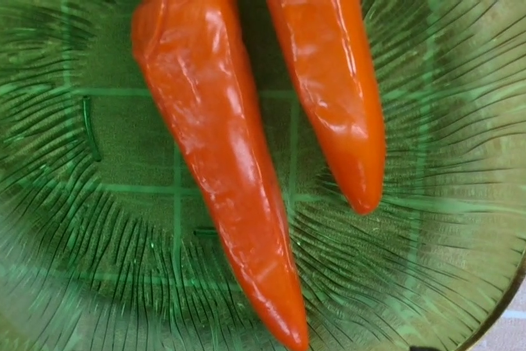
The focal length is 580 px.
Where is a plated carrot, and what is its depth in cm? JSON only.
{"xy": [318, 24], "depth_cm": 18.4}
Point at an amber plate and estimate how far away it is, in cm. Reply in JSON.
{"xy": [48, 210], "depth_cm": 25.5}
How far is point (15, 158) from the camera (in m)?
0.25
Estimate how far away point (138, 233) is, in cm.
25.3
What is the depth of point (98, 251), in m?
0.26
